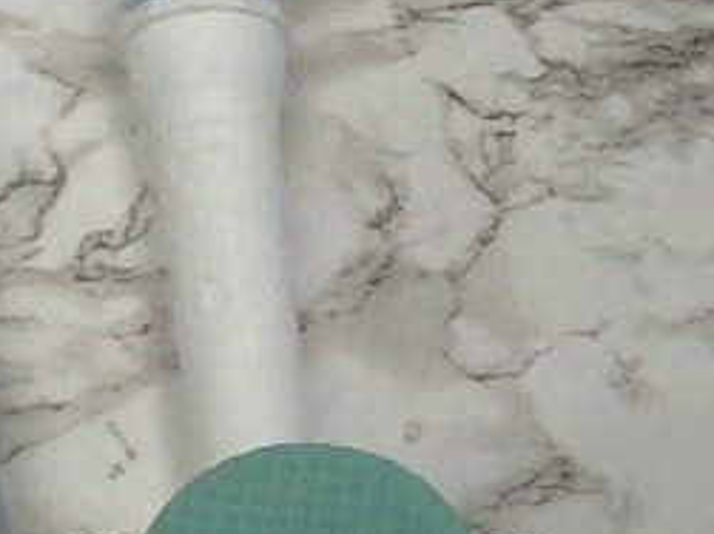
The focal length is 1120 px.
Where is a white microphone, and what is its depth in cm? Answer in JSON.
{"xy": [203, 18], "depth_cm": 29.8}
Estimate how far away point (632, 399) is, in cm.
36.7
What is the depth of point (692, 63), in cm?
40.4
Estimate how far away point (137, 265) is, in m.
0.326
